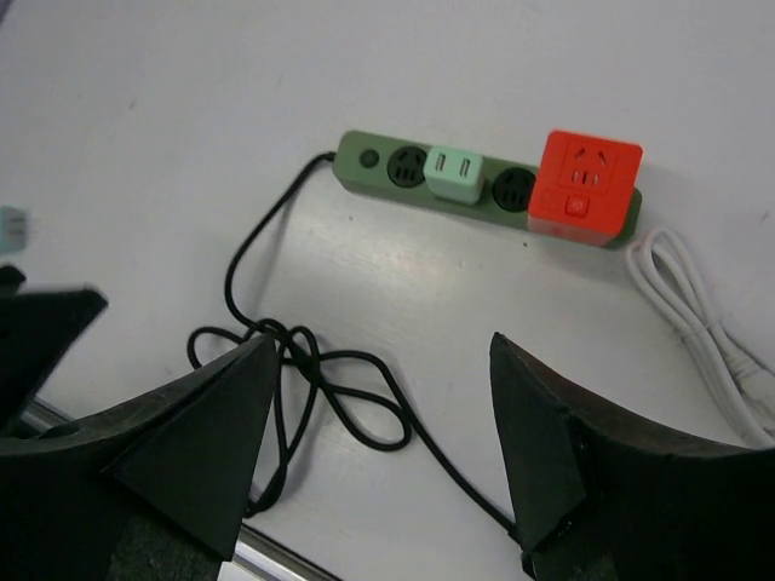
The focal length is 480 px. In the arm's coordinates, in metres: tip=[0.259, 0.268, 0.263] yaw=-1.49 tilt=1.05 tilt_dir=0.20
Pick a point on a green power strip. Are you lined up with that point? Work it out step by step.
Green power strip: at (365, 154)
Going straight down, the gripper lands at: (458, 358)
Error right in the image ~ -0.074 m
Error up in the image ~ 0.172 m
Image right, in the arm's axes = (cos(yaw), sin(yaw)) = (cos(-1.49), sin(-1.49)) = (0.081, -0.997)
Image up, in the arm's axes = (-sin(yaw), cos(yaw)) = (0.997, 0.081)
Move = error right * image right + error up * image up = -0.074 * (0.081, -0.997) + 0.172 * (0.997, 0.081) = (0.165, 0.088) m
Target = tip + move = (0.259, 0.268) + (0.165, 0.088) = (0.424, 0.356) m
Distance to move = sqrt(0.165**2 + 0.088**2) = 0.187 m
Lined up (within 0.02 m)? 0.187 >= 0.02, so no
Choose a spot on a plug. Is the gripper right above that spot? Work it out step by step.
Plug: at (453, 170)
Going straight down, the gripper lands at: (458, 358)
Error right in the image ~ 0.006 m
Error up in the image ~ 0.132 m
Image right, in the arm's axes = (cos(yaw), sin(yaw)) = (cos(-1.49), sin(-1.49)) = (0.081, -0.997)
Image up, in the arm's axes = (-sin(yaw), cos(yaw)) = (0.997, 0.081)
Move = error right * image right + error up * image up = 0.006 * (0.081, -0.997) + 0.132 * (0.997, 0.081) = (0.132, 0.005) m
Target = tip + move = (0.259, 0.268) + (0.132, 0.005) = (0.391, 0.273) m
Distance to move = sqrt(0.132**2 + 0.005**2) = 0.132 m
Lined up (within 0.02 m)? 0.132 >= 0.02, so no
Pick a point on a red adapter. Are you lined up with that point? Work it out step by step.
Red adapter: at (585, 182)
Going straight down, the gripper lands at: (458, 358)
Error right in the image ~ 0.092 m
Error up in the image ~ 0.111 m
Image right, in the arm's axes = (cos(yaw), sin(yaw)) = (cos(-1.49), sin(-1.49)) = (0.081, -0.997)
Image up, in the arm's axes = (-sin(yaw), cos(yaw)) = (0.997, 0.081)
Move = error right * image right + error up * image up = 0.092 * (0.081, -0.997) + 0.111 * (0.997, 0.081) = (0.118, -0.083) m
Target = tip + move = (0.259, 0.268) + (0.118, -0.083) = (0.377, 0.185) m
Distance to move = sqrt(0.118**2 + (-0.083)**2) = 0.144 m
Lined up (within 0.02 m)? 0.144 >= 0.02, so no
